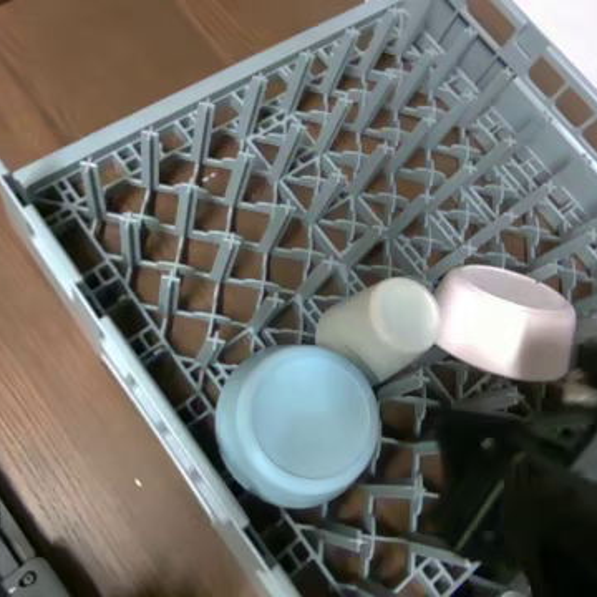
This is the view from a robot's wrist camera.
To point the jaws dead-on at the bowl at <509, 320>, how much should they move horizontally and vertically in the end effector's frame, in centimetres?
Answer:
19.2 cm right; 11.1 cm down
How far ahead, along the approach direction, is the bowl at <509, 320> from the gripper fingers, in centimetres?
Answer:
27.0 cm
